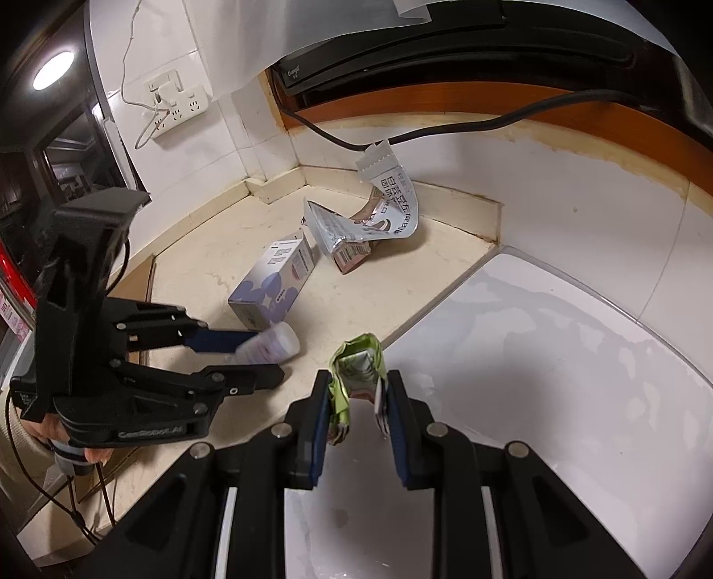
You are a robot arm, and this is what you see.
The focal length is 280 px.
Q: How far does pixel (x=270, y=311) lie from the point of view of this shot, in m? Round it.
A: That's 0.20 m.
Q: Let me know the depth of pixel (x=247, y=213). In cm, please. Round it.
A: 46 cm.
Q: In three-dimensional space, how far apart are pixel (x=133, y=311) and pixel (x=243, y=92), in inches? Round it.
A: Around 17 in.
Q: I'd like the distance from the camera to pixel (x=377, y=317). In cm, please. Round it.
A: About 20 cm.
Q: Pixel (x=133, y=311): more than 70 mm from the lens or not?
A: yep
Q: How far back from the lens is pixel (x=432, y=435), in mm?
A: I'd say 74 mm.
